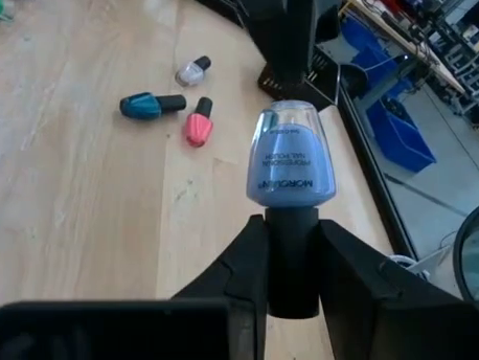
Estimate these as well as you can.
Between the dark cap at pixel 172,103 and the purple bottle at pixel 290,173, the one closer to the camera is the purple bottle.
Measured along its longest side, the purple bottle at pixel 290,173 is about 3.2 cm.
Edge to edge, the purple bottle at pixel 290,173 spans 2.3 cm.
